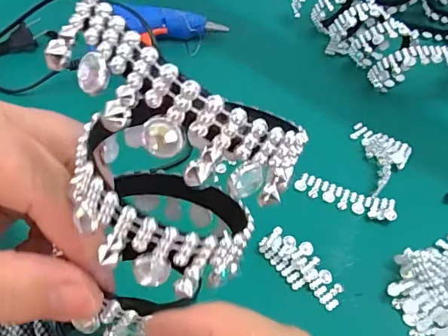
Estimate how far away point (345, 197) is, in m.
0.37
